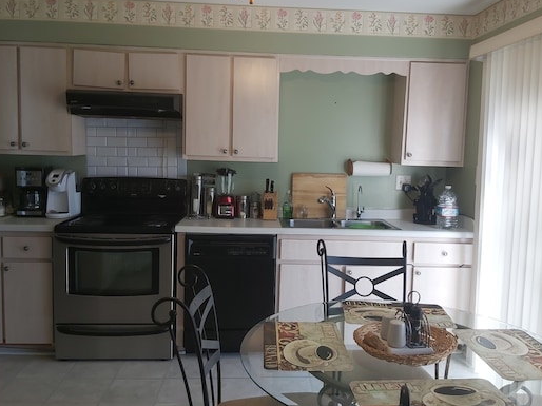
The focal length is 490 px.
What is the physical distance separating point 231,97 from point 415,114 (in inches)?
52.2

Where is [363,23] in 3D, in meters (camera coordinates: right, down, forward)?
(0.66, -1.28, 3.47)

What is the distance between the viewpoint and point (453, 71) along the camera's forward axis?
346 centimetres

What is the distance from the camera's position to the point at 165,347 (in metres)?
3.32

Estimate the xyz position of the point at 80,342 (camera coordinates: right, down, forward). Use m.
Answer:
(-1.24, 0.91, 3.30)

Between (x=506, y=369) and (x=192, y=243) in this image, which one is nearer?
(x=506, y=369)

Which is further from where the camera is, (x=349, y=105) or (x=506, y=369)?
(x=349, y=105)

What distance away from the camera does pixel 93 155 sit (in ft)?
12.4

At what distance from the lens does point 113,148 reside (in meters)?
3.79

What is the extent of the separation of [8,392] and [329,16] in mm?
3134

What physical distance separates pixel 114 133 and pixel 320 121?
156 centimetres

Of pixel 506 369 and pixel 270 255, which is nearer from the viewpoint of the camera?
pixel 506 369

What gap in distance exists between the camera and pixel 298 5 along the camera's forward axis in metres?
3.40

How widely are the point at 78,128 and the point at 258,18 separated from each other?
151 centimetres

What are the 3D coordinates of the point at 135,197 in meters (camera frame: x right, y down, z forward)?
(-1.01, -0.04, 3.75)

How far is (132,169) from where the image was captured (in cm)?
381

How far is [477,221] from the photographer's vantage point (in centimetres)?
327

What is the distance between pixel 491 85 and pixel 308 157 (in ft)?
4.61

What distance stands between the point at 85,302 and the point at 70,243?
15.7 inches

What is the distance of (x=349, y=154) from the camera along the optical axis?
384 cm

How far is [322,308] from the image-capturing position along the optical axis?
225cm
